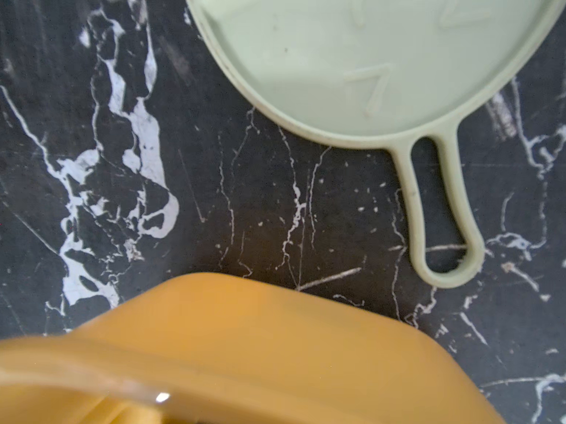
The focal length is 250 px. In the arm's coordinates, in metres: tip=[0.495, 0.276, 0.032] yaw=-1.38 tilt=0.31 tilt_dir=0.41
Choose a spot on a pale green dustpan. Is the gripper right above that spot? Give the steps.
Pale green dustpan: pixel (348, 57)
Where the gripper would land: (313, 339)
Offset right in the picture ≈ 0.011 m
Offset up in the picture ≈ 0.101 m
Picture right, in the arm's axes = (cos(yaw), sin(yaw)) = (cos(-1.38), sin(-1.38)) = (0.190, -0.982)
Picture up, in the arm's axes = (-sin(yaw), cos(yaw)) = (0.982, 0.190)
Move = offset right · picture right + offset up · picture up = 0.011 · (0.190, -0.982) + 0.101 · (0.982, 0.190) = (0.101, 0.008) m
Goal = tip + move = (0.495, 0.276) + (0.101, 0.008) = (0.596, 0.284) m
Length of the move = √(0.101² + 0.008²) = 0.101 m
Lined up (within 0.02 m)? 0.101 ≥ 0.02, so no
